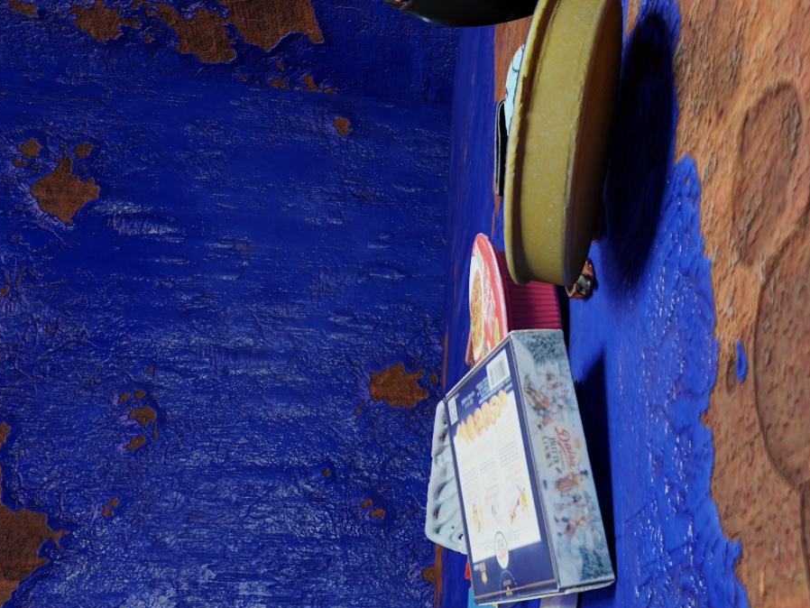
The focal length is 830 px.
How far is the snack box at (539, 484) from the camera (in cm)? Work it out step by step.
Edge pixels: (511, 331), (560, 594)
Physical size ≈ 20.7 cm
Size in pixels = sqrt((560 - 511)^2 + (594 - 331)^2) = 268 px
Depth = focal length * physical size / size in pixels = 830 * 20.7 / 268 = 64.1 cm
